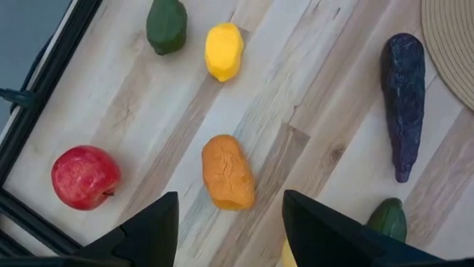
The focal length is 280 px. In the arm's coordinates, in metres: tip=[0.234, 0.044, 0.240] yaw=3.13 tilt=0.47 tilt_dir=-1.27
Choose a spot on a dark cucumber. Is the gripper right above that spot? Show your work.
Dark cucumber: pixel (387, 218)
Where the gripper would land: (242, 189)
Gap right in the image ≈ 0.162 m
Gap up in the image ≈ -0.031 m
Image right, in the arm's axes = (cos(yaw), sin(yaw)) = (cos(3.13), sin(3.13)) = (-1.000, 0.012)
Image up, in the arm's axes = (-sin(yaw), cos(yaw)) = (-0.012, -1.000)
Move = gap right × image right + gap up × image up = 0.162 × (-1.000, 0.012) + (-0.031) × (-0.012, -1.000) = (-0.162, 0.033) m
Goal = tip + move = (0.234, 0.044) + (-0.162, 0.033) = (0.072, 0.077) m
Length of the move = √((-0.162)² + 0.033²) = 0.165 m
Lined up (within 0.02 m)? 0.165 ≥ 0.02, so no
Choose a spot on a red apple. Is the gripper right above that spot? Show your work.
Red apple: pixel (86, 173)
Where the gripper would land: (242, 189)
Gap right in the image ≈ -0.184 m
Gap up in the image ≈ 0.020 m
Image right, in the arm's axes = (cos(yaw), sin(yaw)) = (cos(3.13), sin(3.13)) = (-1.000, 0.012)
Image up, in the arm's axes = (-sin(yaw), cos(yaw)) = (-0.012, -1.000)
Move = gap right × image right + gap up × image up = -0.184 × (-1.000, 0.012) + 0.020 × (-0.012, -1.000) = (0.184, -0.022) m
Goal = tip + move = (0.234, 0.044) + (0.184, -0.022) = (0.418, 0.022) m
Length of the move = √(0.184² + (-0.022)²) = 0.185 m
Lined up (within 0.02 m)? 0.185 ≥ 0.02, so no
